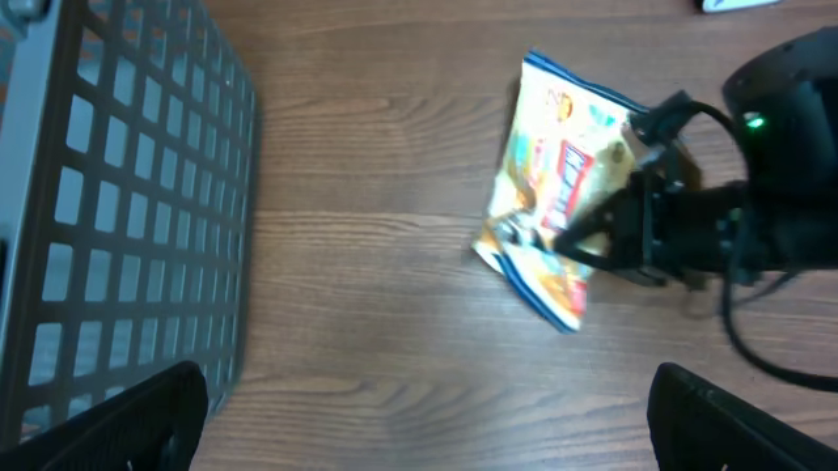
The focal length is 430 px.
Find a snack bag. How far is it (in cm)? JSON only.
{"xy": [568, 158], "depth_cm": 38.6}
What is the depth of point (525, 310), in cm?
39.6
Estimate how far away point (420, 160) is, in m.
0.430
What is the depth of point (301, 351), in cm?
41.1
